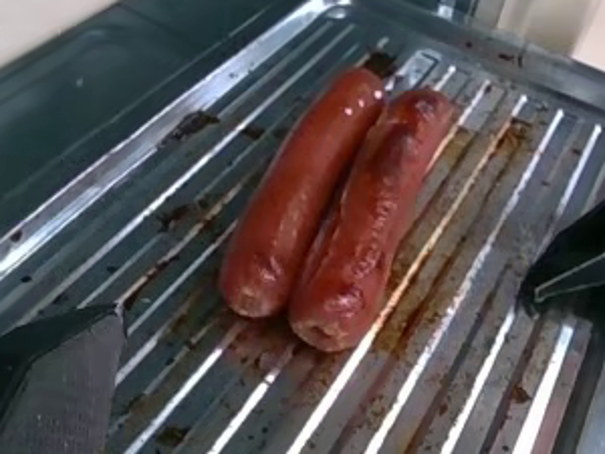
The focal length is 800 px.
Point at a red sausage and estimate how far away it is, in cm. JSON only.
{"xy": [339, 293], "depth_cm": 18.2}
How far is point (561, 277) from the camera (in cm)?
19.4
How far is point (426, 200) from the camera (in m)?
0.230
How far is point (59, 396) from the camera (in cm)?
8.0
